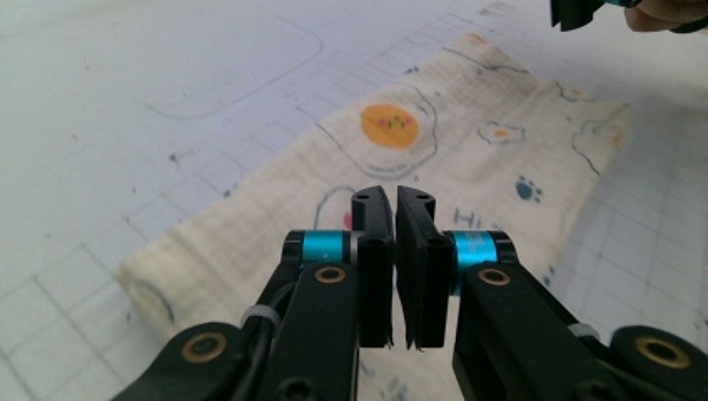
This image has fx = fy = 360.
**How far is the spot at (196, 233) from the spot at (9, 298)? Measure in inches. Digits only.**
2.8

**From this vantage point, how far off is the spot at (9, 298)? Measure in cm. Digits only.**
14.1

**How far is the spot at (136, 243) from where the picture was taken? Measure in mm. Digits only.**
162

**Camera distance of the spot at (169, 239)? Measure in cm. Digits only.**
15.6

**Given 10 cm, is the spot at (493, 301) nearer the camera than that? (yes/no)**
Yes

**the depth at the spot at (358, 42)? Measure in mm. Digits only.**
300

